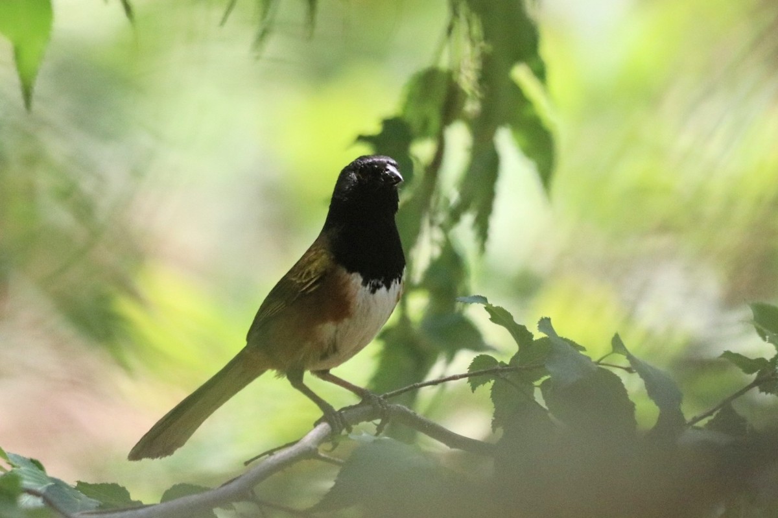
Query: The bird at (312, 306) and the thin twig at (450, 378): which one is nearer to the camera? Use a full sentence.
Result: Between the bird at (312, 306) and the thin twig at (450, 378), the one closer to the camera is the thin twig.
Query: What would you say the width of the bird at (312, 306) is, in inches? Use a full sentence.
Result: The bird at (312, 306) measures 3.1 inches across.
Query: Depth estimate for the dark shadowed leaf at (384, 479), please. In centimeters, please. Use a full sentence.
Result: The camera sees the dark shadowed leaf at (384, 479) at a depth of 45.6 centimeters.
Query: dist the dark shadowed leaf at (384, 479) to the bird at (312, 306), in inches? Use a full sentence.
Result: The distance of the dark shadowed leaf at (384, 479) from the bird at (312, 306) is about 8.3 inches.
